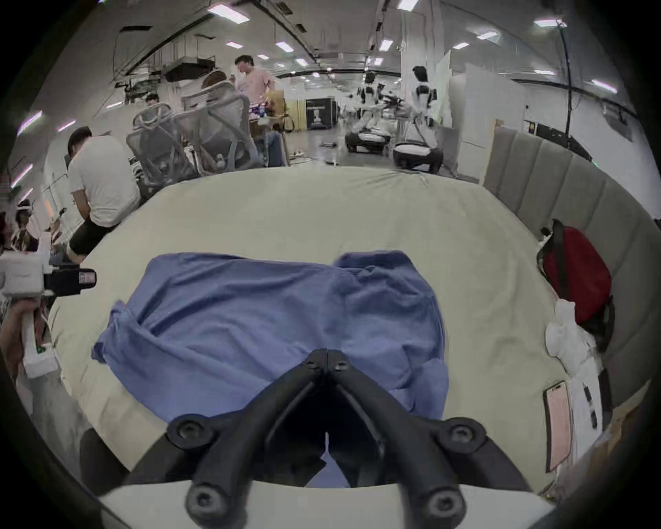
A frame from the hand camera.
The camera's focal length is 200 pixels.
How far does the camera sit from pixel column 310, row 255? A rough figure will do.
39 cm.
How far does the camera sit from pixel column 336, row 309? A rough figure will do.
26 cm.
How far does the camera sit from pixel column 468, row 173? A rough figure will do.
220 cm.
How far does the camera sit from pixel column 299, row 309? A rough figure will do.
27 cm.
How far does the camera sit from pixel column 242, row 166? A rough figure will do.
115 cm.
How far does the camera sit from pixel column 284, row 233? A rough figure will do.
45 cm.
